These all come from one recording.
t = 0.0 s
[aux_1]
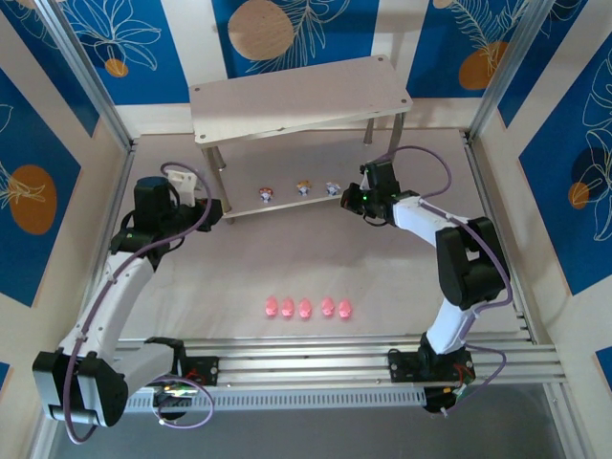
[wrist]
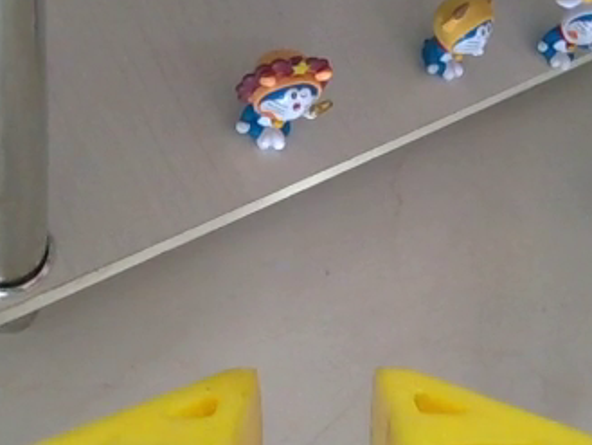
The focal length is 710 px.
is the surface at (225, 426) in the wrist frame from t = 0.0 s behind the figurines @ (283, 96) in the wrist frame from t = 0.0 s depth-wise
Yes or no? no
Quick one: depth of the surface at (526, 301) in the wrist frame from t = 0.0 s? 39.6 cm
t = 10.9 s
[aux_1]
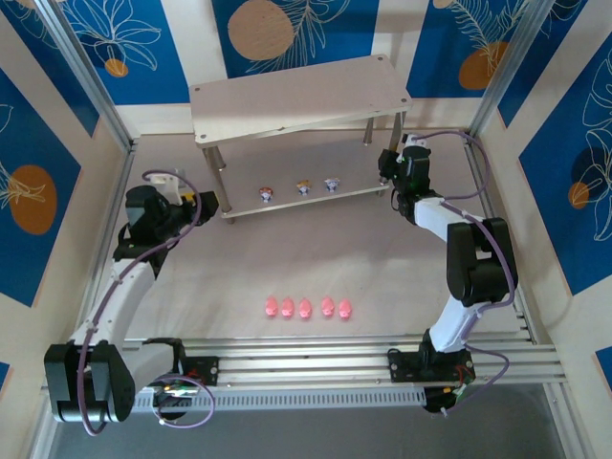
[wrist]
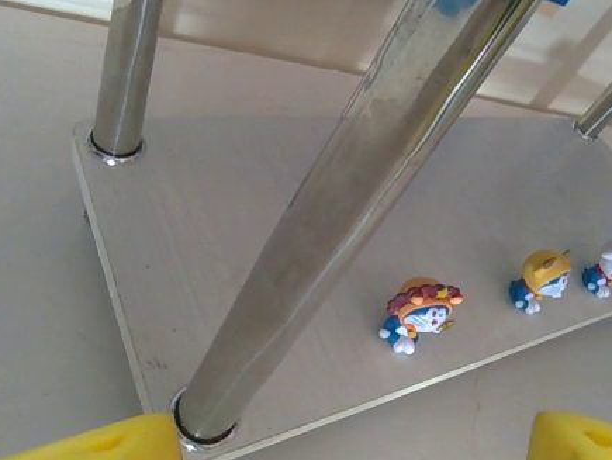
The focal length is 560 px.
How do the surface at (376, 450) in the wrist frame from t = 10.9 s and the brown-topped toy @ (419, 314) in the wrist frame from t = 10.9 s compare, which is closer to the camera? the brown-topped toy @ (419, 314) in the wrist frame from t = 10.9 s
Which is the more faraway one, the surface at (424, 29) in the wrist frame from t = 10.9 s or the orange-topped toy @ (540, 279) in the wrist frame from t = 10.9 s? the orange-topped toy @ (540, 279) in the wrist frame from t = 10.9 s
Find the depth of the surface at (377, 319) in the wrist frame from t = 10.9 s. 30.5 cm
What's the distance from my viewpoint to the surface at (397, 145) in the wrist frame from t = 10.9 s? 10.8 cm
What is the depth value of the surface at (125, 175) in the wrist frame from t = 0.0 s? 27.6 cm
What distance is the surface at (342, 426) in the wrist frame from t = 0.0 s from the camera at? 33.5 cm
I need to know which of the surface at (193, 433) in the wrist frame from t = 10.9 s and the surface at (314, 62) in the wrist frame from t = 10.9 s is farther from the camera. the surface at (314, 62) in the wrist frame from t = 10.9 s
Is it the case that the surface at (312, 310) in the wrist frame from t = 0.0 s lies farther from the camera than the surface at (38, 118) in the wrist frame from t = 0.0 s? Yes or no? yes
